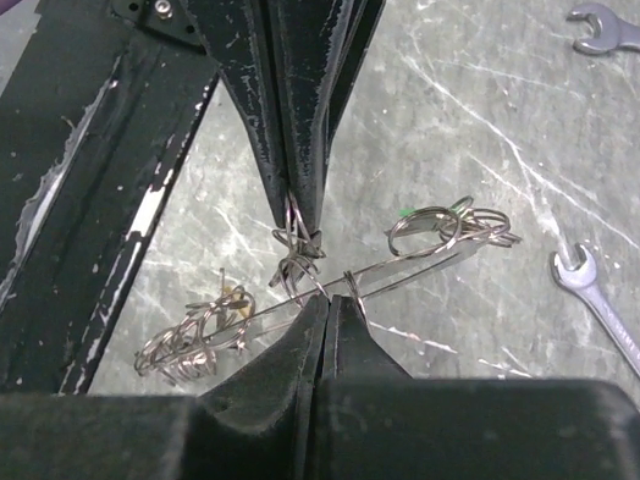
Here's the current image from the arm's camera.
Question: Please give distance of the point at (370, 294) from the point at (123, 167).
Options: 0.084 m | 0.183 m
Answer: 0.183 m

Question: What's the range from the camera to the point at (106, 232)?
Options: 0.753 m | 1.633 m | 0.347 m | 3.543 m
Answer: 0.347 m

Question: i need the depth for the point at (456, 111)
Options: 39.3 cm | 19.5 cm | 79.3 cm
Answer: 39.3 cm

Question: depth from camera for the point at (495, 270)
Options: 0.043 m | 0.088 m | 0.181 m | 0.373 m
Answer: 0.373 m

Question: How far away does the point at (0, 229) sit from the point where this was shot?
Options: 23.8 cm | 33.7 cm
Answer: 33.7 cm

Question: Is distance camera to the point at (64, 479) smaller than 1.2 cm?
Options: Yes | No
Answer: No

